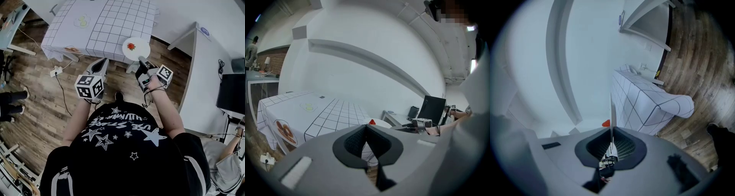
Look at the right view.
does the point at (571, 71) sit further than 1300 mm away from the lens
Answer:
no
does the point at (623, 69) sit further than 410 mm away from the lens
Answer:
yes
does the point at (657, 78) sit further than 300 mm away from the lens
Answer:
yes
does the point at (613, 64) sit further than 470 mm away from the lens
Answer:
yes
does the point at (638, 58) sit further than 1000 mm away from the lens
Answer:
no
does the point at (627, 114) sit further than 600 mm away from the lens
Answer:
no
